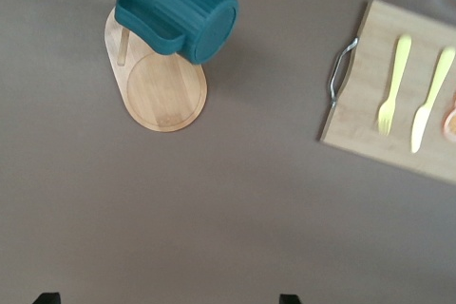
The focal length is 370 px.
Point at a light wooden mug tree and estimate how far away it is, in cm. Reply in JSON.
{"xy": [163, 87], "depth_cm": 59.6}
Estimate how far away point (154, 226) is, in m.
0.649
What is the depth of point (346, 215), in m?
0.667
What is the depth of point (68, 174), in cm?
62.2
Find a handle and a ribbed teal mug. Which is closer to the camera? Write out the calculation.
Handle: pixel (446, 58), depth ≈ 60.0 cm
Ribbed teal mug: pixel (169, 4), depth ≈ 33.7 cm
Comparison: 33.7 < 60.0
Closer: ribbed teal mug
